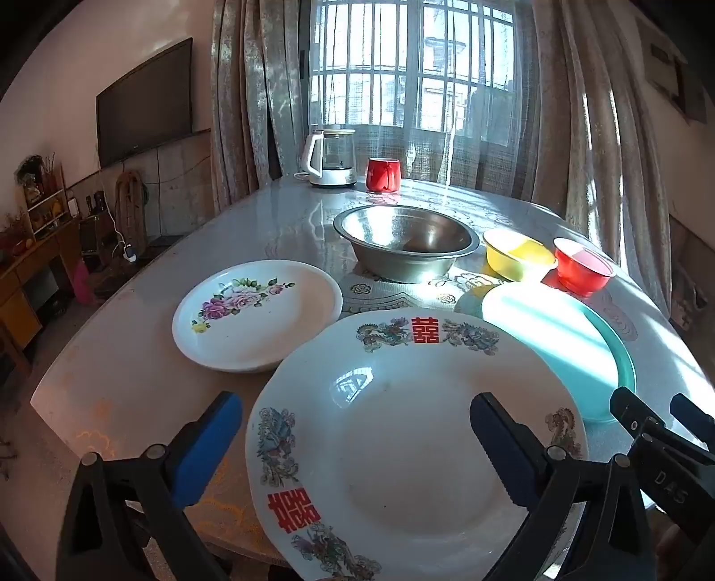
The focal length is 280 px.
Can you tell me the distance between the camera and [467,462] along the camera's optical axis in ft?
0.457

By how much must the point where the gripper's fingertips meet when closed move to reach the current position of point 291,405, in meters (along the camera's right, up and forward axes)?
(-0.034, -0.016, 0.011)

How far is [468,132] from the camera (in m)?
0.923

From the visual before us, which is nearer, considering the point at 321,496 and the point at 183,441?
the point at 183,441

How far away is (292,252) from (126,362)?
254mm

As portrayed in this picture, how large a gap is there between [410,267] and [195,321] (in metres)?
0.215

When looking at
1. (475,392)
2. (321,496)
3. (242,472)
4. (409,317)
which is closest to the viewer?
(321,496)

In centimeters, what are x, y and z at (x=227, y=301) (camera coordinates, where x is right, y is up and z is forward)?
(-12.7, 1.1, 25.4)

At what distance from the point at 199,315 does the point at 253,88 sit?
1083mm

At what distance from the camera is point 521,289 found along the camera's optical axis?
28.8 cm

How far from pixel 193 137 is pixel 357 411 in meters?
1.587

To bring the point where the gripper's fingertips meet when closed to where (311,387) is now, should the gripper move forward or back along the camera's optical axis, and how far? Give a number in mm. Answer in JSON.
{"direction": "forward", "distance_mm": 25}

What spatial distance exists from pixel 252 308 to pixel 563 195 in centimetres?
122.2

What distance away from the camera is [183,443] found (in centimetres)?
6.5

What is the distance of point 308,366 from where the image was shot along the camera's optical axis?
161 millimetres

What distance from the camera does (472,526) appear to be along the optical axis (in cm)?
10.5

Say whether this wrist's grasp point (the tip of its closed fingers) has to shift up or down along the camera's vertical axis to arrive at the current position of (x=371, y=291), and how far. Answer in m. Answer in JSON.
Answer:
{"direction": "up", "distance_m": 0.057}

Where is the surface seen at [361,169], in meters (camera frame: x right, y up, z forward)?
(0.029, 0.617, 1.072)

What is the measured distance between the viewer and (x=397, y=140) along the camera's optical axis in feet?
3.324

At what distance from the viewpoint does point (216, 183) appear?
1123 mm

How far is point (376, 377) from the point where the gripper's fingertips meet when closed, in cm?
5.2

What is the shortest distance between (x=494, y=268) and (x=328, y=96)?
3.842 ft

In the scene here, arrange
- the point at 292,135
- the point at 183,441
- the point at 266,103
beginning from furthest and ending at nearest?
the point at 292,135 → the point at 266,103 → the point at 183,441

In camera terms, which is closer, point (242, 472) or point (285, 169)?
point (242, 472)

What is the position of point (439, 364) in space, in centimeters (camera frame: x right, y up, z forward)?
(6.0, -3.7, 18.6)

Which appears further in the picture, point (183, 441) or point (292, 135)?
point (292, 135)

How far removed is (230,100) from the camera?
2.782 feet
